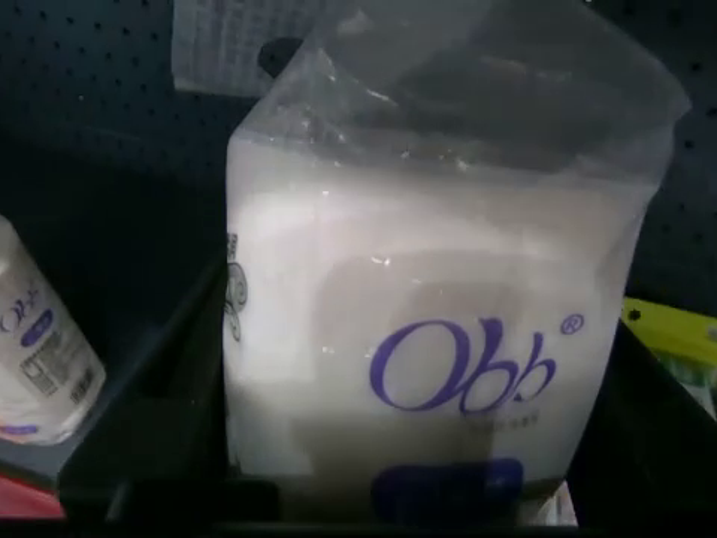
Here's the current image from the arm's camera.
When the point at (69, 323) and the point at (157, 290) are compared by distance to the camera, the closer is the point at (69, 323).
When the point at (111, 162) and the point at (53, 39) are compared by distance to the camera, the closer is the point at (53, 39).
The distance between the lens and the point at (168, 277) is 442 mm.
